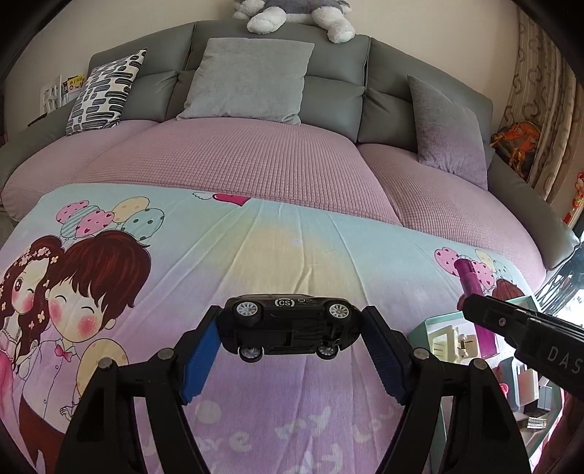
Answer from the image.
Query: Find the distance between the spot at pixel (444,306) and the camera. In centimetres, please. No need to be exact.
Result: 22
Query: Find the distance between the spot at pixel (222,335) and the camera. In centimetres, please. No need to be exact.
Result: 10
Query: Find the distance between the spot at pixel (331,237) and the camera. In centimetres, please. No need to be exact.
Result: 27
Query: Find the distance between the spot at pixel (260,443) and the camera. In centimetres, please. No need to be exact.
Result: 11
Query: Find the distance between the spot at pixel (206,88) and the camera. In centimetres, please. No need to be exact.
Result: 53
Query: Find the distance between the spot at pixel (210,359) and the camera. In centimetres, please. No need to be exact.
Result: 9
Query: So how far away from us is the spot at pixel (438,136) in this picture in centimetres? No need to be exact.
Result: 58
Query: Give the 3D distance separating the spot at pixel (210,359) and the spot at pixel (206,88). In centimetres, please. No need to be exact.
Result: 75
